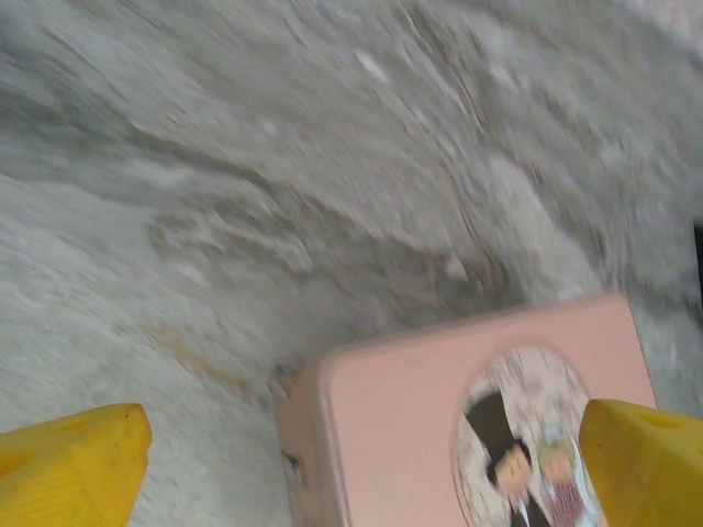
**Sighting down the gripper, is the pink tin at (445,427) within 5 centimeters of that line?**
no

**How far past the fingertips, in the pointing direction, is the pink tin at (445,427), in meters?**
0.087

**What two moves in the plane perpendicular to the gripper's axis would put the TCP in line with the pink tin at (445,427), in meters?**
0.044 right / 0.095 down

